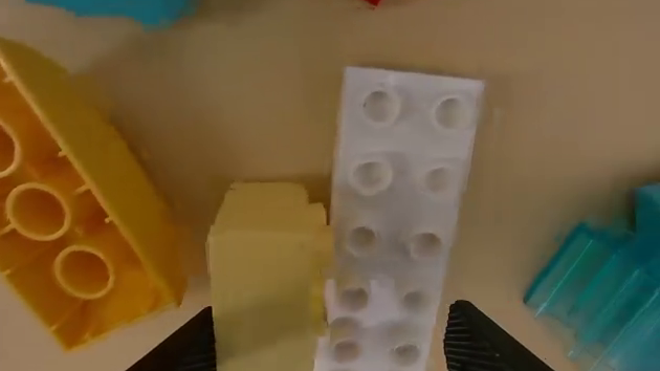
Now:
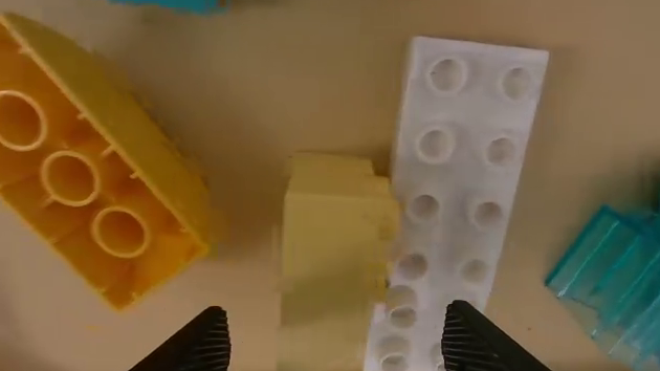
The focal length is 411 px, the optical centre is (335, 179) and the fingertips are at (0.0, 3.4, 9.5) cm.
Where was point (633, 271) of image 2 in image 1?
[608, 291]
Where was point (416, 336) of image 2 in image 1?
[363, 368]
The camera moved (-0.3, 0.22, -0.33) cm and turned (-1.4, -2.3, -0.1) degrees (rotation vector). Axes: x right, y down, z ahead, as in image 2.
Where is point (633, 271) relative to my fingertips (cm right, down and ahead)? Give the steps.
Match in image 1: (608, 291)
Lens distortion: small
Corrected for the turn = (608, 291) rotated by (1.4, 2.3, 0.1) degrees = (630, 284)
Disparity in y = 284 - 271 = 13 px
Pixels from centre = 284 - 179 = 105 px
Depth = (focal length · move down - pixels from centre · move ahead) / disparity = (411 · 0.22 - 105 · (-0.33)) / 13 = (90.42 - (-34.65)) / 13 = 125.07 / 13 = 9.6 cm
Right of the camera = (x - centre x) · depth / focal length = (633 - 335) · 9.6 / 411 = 7.0 cm
Down from the camera = (y - centre y) · depth / focal length = (271 - 179) · 9.6 / 411 = 2.1 cm
From the fingertips = (right, down, depth) - fingertips = (7.0, 2.1, 9.6) - (0.0, 3.4, 9.5) = (7.0, -1.3, 0.1) cm
If I closed now, would that point be between the fingertips? no
